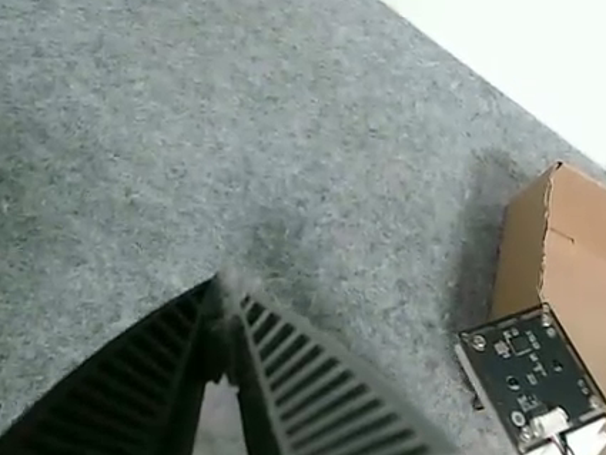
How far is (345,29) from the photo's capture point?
1.468ft

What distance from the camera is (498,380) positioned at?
0.672 ft

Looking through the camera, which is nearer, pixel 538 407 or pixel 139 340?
pixel 139 340

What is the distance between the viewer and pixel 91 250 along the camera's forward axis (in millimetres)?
300

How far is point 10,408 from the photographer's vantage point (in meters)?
0.26

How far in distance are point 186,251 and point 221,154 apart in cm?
6.6

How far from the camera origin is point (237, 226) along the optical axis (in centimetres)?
33.7

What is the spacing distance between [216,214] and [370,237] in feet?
0.29

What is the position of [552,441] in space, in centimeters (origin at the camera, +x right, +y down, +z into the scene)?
(7.3, 6.3, 19.9)

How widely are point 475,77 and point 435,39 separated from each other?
0.04 metres

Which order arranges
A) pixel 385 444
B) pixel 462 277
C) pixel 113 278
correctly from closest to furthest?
pixel 385 444
pixel 113 278
pixel 462 277

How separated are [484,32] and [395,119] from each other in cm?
10.6

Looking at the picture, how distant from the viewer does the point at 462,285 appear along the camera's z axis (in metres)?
0.38

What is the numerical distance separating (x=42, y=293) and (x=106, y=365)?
19.9 cm

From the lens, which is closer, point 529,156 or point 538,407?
point 538,407

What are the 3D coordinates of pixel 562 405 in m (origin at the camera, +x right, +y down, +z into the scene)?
(0.078, 0.053, 0.202)

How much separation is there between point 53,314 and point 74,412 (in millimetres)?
204

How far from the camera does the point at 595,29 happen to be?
1.403ft

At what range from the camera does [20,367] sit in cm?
26.5

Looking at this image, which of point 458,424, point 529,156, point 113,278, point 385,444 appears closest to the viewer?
point 385,444

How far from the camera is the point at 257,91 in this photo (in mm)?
388

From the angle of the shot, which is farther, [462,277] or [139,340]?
[462,277]

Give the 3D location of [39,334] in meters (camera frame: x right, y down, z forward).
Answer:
(-0.113, 0.046, 0.273)
